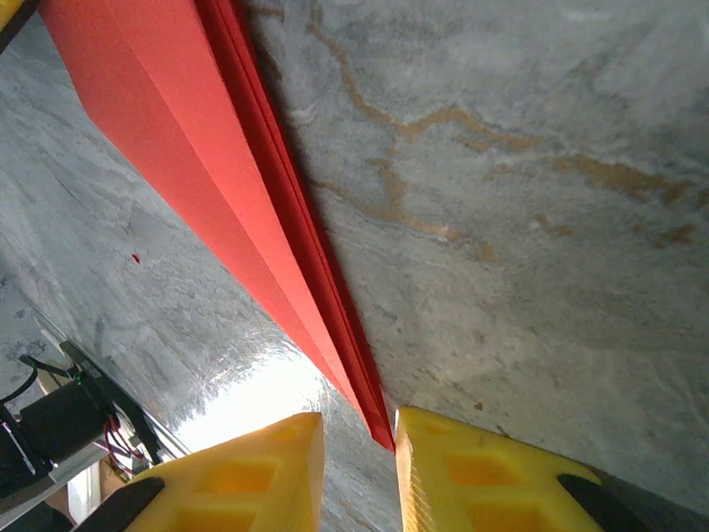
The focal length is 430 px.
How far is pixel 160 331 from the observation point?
19.9 cm

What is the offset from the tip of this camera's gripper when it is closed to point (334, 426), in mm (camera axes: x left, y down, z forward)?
(7, 9, 26)

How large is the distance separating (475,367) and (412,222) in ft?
0.09

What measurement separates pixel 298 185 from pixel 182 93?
0.04 m

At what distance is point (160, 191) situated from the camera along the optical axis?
4.95 inches

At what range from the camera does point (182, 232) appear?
0.424 ft

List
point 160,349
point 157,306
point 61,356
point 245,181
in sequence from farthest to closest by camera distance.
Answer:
point 61,356 > point 160,349 > point 157,306 > point 245,181

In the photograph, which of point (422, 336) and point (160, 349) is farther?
point (160, 349)

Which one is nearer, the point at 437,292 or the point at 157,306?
the point at 437,292

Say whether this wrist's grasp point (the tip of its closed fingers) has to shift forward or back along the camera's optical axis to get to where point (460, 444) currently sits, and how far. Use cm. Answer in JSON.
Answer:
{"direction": "back", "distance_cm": 2.0}

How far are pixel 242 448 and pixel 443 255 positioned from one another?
0.153ft

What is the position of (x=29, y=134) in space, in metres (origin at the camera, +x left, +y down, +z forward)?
(0.151, -0.061, 0.198)

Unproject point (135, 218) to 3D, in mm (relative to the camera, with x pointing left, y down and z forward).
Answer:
(78, -17, 151)

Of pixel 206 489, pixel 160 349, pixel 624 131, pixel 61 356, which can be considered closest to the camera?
pixel 624 131

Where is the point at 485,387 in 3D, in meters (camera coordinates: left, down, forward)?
(-0.022, 0.020, 0.073)

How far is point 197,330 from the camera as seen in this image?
161mm

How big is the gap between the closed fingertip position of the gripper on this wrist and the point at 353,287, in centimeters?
3.2

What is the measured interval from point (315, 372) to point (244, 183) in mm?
52

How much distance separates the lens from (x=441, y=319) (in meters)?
0.07

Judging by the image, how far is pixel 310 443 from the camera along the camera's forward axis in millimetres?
76

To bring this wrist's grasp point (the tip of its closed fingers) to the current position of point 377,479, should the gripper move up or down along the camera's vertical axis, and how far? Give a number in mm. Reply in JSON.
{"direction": "down", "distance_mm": 22}

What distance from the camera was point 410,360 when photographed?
8.3 cm

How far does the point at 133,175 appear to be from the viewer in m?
0.14

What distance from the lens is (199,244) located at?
124 mm

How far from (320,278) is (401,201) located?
28mm

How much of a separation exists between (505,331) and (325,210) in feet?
0.12

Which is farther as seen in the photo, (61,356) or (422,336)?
(61,356)
